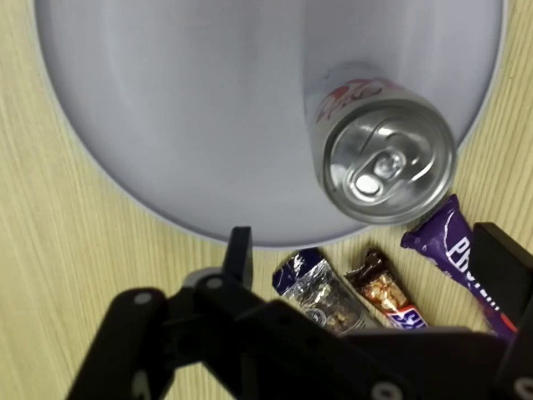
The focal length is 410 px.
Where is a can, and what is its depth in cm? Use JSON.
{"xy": [384, 148], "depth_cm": 15.7}
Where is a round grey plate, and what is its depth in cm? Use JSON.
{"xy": [181, 73], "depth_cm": 25.3}
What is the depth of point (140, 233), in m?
0.304
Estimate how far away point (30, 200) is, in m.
0.299
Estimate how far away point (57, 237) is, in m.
0.310
